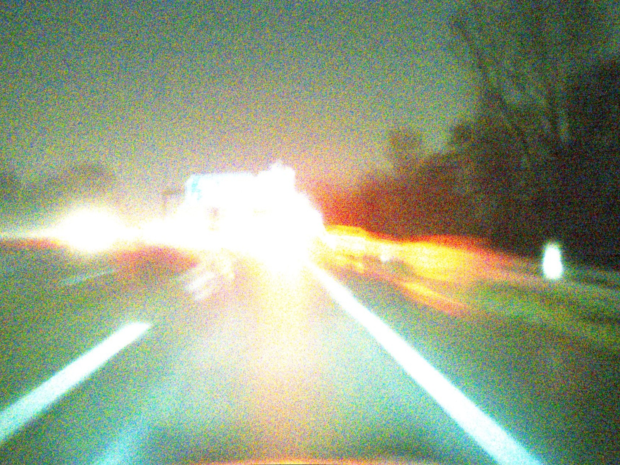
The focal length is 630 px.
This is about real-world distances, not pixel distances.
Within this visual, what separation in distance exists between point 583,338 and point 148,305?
25.3 feet

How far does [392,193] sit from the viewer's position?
3832 centimetres

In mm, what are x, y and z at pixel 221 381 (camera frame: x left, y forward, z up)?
(893, 6266, -1426)

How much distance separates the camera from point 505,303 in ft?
42.1

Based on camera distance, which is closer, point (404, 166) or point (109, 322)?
point (109, 322)

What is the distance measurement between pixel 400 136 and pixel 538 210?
1307 inches

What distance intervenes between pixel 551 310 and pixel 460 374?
16.2 ft

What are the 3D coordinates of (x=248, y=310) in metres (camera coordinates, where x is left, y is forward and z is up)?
(1.17, 11.88, -1.41)

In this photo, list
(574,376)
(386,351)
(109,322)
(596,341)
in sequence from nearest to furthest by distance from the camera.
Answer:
(574,376)
(386,351)
(596,341)
(109,322)

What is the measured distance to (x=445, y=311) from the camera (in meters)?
12.0

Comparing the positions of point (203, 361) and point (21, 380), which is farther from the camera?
point (203, 361)

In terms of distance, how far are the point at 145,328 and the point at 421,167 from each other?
1166 inches

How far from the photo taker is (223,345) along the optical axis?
827 centimetres

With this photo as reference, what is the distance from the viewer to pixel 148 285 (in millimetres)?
16515

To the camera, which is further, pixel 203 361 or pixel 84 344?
pixel 84 344

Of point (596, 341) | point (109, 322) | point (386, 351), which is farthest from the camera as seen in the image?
point (109, 322)

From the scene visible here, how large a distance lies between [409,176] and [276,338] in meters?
29.6

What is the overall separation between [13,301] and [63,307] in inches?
55.1

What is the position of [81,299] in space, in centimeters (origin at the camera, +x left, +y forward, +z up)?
(491, 1331, -138)

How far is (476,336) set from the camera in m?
9.08

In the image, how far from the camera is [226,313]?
442 inches

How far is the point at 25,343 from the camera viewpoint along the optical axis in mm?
8222

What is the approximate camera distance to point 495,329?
32.4 feet
